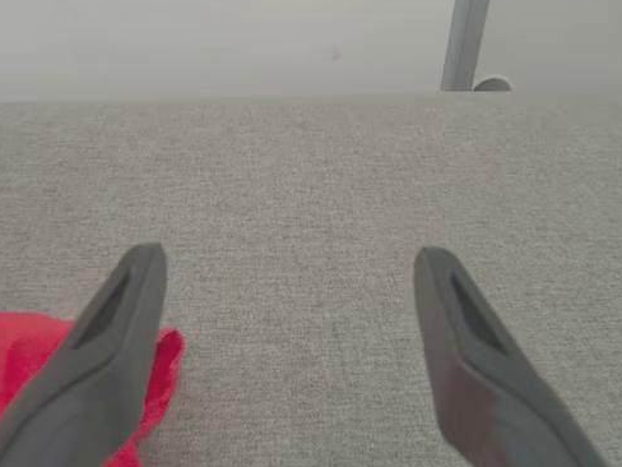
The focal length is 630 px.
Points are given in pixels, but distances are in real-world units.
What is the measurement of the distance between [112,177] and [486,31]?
0.457m

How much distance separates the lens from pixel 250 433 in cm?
20.8

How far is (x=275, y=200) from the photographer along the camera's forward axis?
294 millimetres

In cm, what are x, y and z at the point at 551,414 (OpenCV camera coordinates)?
(2.9, 2.2, 8.1)

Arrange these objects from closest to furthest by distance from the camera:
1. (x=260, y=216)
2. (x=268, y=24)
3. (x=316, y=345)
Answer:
(x=316, y=345)
(x=260, y=216)
(x=268, y=24)

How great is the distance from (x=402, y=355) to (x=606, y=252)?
0.114 m

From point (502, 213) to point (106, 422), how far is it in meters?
0.247

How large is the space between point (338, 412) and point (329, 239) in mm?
82

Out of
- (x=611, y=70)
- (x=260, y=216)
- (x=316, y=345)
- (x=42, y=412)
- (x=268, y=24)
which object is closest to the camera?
(x=42, y=412)

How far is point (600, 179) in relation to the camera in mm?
326

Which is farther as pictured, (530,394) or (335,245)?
(335,245)

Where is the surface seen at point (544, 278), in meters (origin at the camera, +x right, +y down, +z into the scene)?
(0.095, 0.018, 0.267)

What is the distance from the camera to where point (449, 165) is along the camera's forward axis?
32.5cm

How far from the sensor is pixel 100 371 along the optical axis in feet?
0.260

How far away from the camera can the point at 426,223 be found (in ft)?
0.941

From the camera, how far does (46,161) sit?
1.030 ft

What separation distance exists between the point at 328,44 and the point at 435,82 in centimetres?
11.3

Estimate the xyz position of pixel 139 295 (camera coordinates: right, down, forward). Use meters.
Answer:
(-0.025, 0.009, 0.092)

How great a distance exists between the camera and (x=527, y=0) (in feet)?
2.000

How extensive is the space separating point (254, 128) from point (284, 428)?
0.182 m

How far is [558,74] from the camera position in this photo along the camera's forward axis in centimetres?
67.0

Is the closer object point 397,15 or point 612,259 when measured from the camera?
point 612,259

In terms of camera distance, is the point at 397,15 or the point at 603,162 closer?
the point at 603,162
